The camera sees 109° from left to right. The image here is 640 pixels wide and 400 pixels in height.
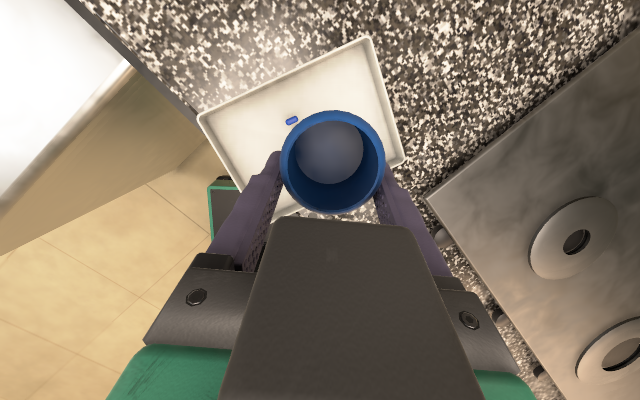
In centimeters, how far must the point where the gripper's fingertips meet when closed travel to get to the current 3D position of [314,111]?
16.6

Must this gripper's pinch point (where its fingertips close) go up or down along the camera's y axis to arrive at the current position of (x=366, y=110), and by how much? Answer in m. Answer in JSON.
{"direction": "up", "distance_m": 0.096}

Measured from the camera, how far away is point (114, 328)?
1.425 metres

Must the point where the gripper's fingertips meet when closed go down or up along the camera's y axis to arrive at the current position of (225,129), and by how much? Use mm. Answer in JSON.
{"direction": "up", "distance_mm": 66}

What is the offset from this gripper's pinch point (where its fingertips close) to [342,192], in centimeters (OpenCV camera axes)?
(1.0, 1.9, 0.3)

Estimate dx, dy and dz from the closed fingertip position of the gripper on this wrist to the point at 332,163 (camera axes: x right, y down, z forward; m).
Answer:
(0.004, -0.006, 0.023)

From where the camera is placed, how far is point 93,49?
0.287 m

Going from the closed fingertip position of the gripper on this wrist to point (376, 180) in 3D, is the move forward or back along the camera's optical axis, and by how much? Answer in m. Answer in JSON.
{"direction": "back", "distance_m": 0.038}

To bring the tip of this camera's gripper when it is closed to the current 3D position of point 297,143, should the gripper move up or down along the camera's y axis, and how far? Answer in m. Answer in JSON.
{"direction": "up", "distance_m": 0.021}

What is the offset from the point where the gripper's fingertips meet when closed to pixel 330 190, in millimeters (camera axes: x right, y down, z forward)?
(2, 17, 12)

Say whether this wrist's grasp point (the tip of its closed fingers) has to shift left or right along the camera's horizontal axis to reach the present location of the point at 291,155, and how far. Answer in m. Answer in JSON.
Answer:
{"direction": "left", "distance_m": 0.027}

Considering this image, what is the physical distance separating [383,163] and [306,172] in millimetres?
80

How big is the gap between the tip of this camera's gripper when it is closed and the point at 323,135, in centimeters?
3.1

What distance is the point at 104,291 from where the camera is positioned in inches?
52.36

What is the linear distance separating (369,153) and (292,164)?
5.5 centimetres

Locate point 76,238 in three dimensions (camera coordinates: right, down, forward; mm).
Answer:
(-1264, 200, 1205)

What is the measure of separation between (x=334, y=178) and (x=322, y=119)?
0.081m

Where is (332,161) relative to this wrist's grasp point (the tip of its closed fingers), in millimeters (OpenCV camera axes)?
(4, -7, 23)

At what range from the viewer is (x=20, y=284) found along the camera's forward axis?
1251 millimetres

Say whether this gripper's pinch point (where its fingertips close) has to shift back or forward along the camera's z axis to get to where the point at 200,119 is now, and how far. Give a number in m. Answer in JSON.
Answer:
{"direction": "forward", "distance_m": 0.103}
